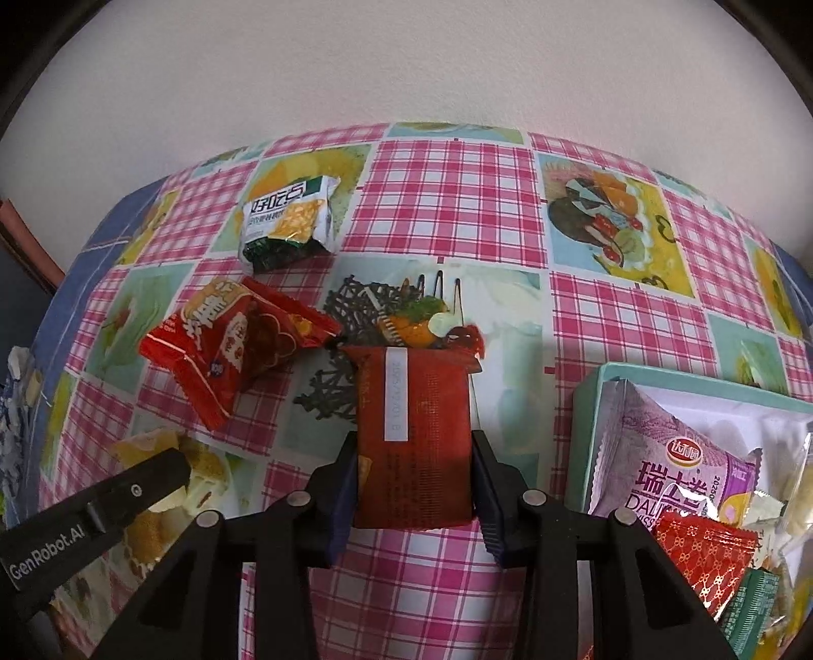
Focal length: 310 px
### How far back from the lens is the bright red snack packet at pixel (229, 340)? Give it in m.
Looks like 0.103 m.

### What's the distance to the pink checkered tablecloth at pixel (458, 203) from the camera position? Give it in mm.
Roughly 182 mm from the viewpoint.

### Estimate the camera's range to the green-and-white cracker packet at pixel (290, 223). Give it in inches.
Estimated at 6.2 in.

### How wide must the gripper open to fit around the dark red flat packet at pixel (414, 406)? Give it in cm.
3.9 cm, roughly.

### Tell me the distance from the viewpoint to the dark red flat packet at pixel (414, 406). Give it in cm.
I'd estimate 10.7 cm.

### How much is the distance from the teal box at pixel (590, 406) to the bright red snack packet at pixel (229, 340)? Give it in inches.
Best guess: 5.3 in.

